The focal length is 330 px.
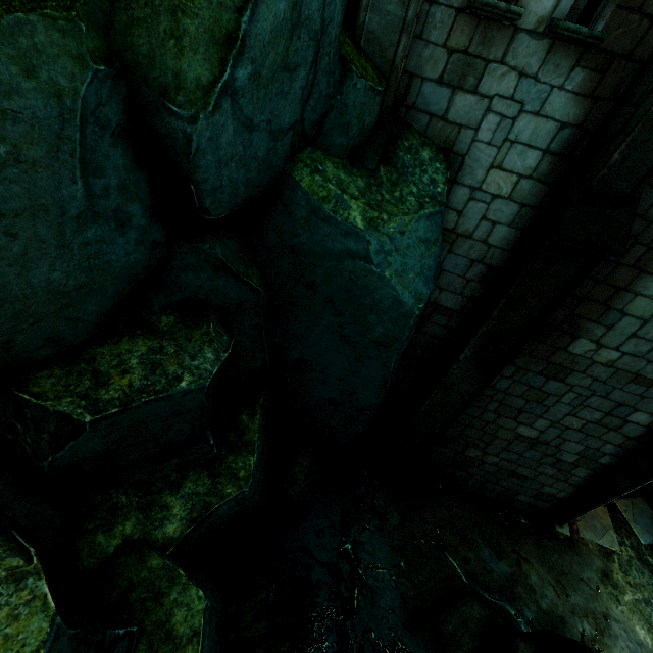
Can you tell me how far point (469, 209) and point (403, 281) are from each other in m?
1.95

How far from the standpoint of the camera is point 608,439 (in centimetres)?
669

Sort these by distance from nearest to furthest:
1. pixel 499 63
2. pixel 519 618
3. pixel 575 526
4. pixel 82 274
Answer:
pixel 82 274 < pixel 499 63 < pixel 519 618 < pixel 575 526

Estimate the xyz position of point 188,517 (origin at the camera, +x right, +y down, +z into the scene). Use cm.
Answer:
(-128, 177, 302)

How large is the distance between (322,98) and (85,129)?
7.43 ft

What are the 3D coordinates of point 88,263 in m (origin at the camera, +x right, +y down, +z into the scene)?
(-1.67, -0.44, 2.29)

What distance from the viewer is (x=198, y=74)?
2023mm

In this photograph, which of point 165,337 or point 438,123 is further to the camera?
point 438,123

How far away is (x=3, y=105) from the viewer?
1593 millimetres

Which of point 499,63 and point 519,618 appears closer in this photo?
point 499,63

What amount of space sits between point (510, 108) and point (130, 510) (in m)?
6.10

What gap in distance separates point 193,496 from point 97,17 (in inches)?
141

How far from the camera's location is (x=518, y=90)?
13.0 feet

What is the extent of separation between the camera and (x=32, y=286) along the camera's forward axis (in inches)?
81.8

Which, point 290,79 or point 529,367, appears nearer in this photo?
point 290,79

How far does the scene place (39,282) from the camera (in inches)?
82.6

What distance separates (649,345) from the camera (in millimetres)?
5363

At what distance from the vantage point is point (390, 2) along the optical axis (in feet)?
11.0

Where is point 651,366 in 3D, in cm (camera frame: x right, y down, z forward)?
(555, 69, 557)

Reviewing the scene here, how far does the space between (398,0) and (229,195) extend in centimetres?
277

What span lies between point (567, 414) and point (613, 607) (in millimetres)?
5172

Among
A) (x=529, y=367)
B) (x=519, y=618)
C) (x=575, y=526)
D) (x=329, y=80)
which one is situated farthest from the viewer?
(x=575, y=526)

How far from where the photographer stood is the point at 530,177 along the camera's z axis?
4449mm
